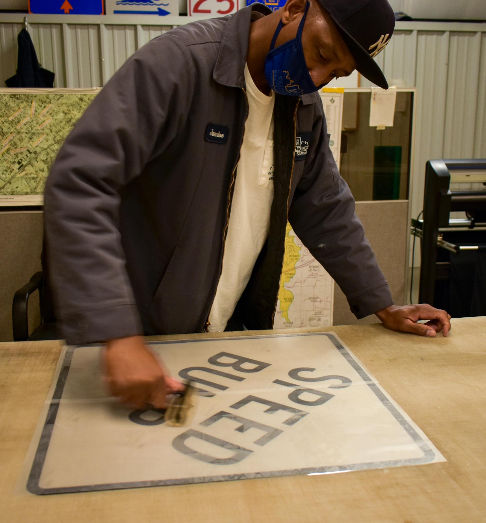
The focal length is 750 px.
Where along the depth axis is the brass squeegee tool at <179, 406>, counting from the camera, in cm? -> Roughly 141.4cm.
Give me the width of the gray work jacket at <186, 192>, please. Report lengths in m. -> Roughly 0.687m.
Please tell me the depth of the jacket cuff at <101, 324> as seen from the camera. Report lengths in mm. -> Roughly 1412mm.
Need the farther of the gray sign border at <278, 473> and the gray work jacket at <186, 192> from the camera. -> The gray work jacket.
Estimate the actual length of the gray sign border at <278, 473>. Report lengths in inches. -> Roughly 24.8in.
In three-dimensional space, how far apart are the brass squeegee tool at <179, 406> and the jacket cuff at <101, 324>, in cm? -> Roughly 21.3cm.
